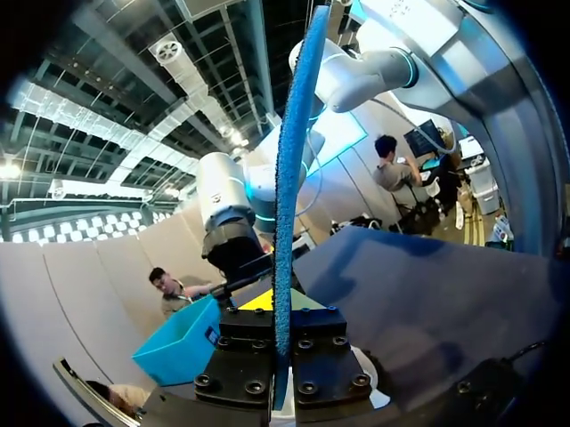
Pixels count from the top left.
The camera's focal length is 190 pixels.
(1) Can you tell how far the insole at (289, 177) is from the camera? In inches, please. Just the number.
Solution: 2.5
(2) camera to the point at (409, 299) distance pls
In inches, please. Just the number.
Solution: 10.7
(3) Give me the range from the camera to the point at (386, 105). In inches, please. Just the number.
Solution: 13.6
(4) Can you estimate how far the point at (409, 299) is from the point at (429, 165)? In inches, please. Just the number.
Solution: 86.9
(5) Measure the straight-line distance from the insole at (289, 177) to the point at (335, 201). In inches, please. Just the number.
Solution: 86.2
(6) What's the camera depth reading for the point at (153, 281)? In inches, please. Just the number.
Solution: 54.2
